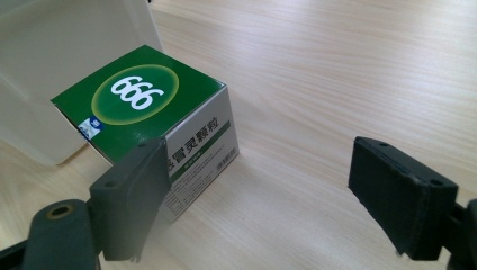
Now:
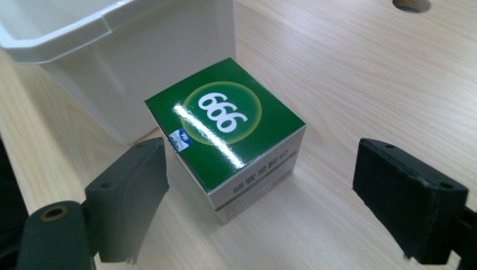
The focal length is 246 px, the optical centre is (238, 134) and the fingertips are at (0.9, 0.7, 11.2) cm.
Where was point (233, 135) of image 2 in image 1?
[149, 110]
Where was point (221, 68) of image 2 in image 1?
[135, 54]
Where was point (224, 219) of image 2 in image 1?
[171, 216]
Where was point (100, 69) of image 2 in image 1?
out of view
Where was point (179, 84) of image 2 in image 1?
[89, 77]
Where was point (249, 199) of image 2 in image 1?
[192, 186]
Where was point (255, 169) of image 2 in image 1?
[180, 140]
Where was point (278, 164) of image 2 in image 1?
[211, 138]
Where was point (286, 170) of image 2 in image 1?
[228, 148]
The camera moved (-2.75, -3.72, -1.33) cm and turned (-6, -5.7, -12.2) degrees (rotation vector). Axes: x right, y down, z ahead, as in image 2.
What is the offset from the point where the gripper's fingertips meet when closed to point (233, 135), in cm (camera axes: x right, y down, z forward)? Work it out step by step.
In image 1: (149, 110)
Lens distortion: small
Without the rotation = (149, 110) rotated by (6, 5.7, 12.2) degrees = (184, 69)
Shift in y = 69 - 135 = -66 px
Pixels from centre = 69 - 134 = -65 px
Depth = (focal length * move down - pixels from centre * move ahead) / shift = (246 * (-3.72) - (-65) * (-1.33)) / (-66) = (-915.12 - 86.45) / (-66) = -1001.57 / (-66) = 15.2 cm
Right of the camera = (x - centre x) * depth / focal length = (233 - 238) * 15.2 / 246 = -0.3 cm
Down from the camera = (y - centre y) * depth / focal length = (135 - 134) * 15.2 / 246 = 0.1 cm
From the fingertips = (right, down, depth) - fingertips = (-0.3, 0.1, 15.2) - (0.9, 0.7, 11.2) = (-1.2, -0.6, 4.0) cm
If I closed now, would that point be between the fingertips? no
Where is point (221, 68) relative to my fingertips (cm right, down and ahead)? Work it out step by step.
In image 1: (135, 54)
Lens distortion: small
Without the rotation = (135, 54) rotated by (6, 5.7, 12.2) degrees = (181, 10)
Shift in y = 10 - 68 = -58 px
Pixels from centre = 10 - 134 = -124 px
Depth = (focal length * move down - pixels from centre * move ahead) / shift = (246 * (-3.72) - (-124) * (-1.33)) / (-58) = (-915.12 - 164.92) / (-58) = -1080.04 / (-58) = 18.6 cm
Right of the camera = (x - centre x) * depth / focal length = (221 - 238) * 18.6 / 246 = -1.3 cm
Down from the camera = (y - centre y) * depth / focal length = (68 - 134) * 18.6 / 246 = -5.0 cm
From the fingertips = (right, down, depth) - fingertips = (-1.3, -5.0, 18.6) - (0.9, 0.7, 11.2) = (-2.2, -5.7, 7.4) cm
If I closed now, would that point be between the fingertips? no
